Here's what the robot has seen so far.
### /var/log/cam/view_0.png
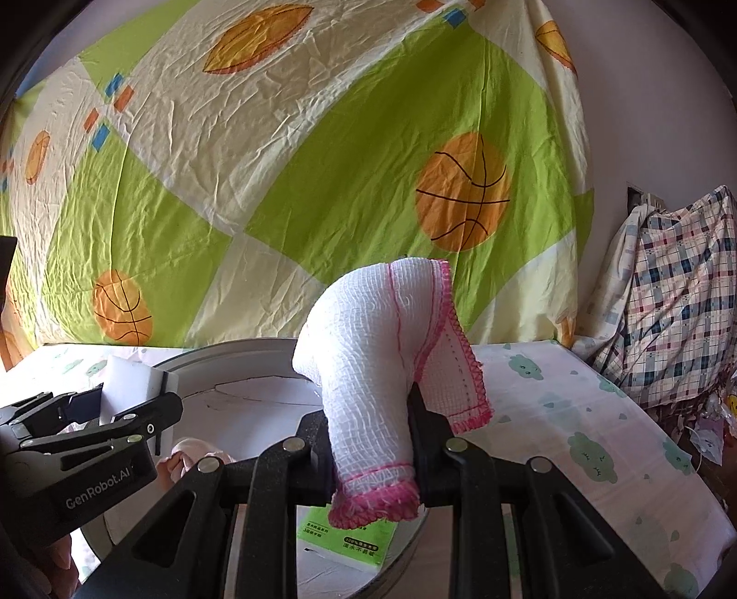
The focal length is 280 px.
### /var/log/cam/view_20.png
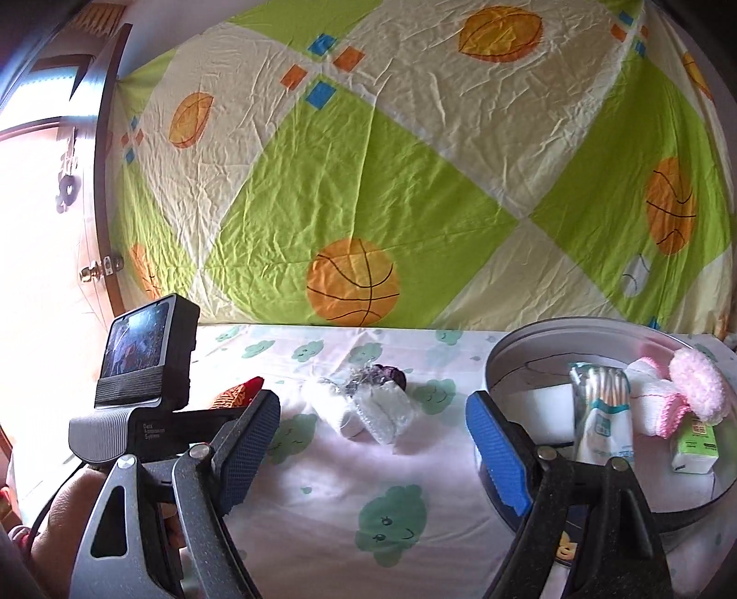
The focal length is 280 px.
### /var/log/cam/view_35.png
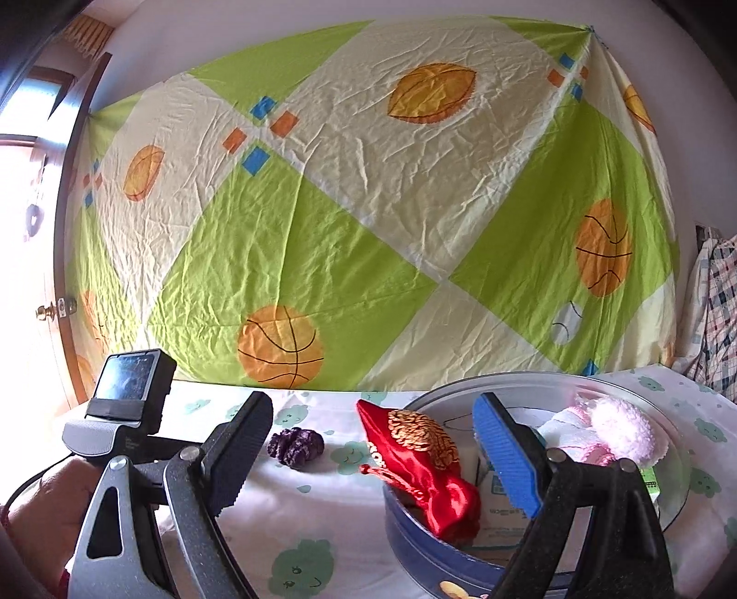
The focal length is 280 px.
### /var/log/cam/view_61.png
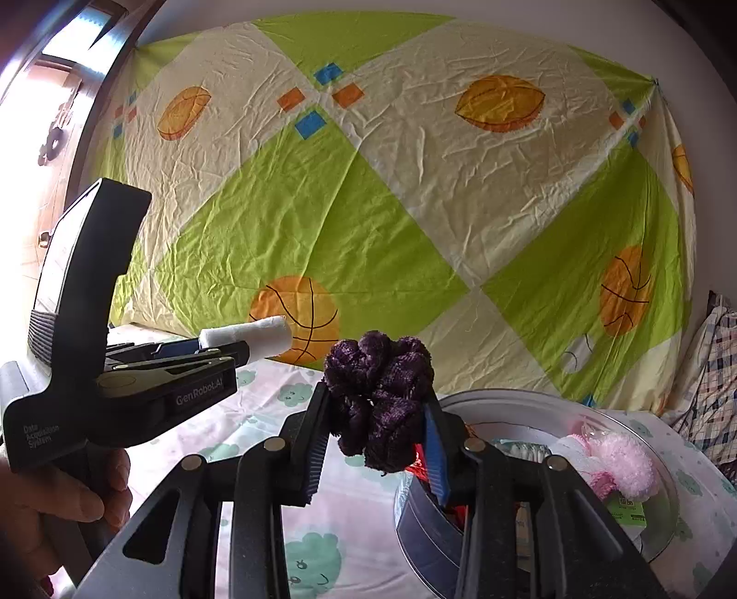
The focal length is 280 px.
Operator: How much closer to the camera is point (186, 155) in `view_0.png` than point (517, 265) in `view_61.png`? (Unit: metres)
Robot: 0.093 m.
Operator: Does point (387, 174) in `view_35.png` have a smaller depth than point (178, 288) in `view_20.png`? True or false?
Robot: True.
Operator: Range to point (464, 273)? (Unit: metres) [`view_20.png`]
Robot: ~0.380 m.
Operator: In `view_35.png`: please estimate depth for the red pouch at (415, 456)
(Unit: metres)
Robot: ~0.146 m.
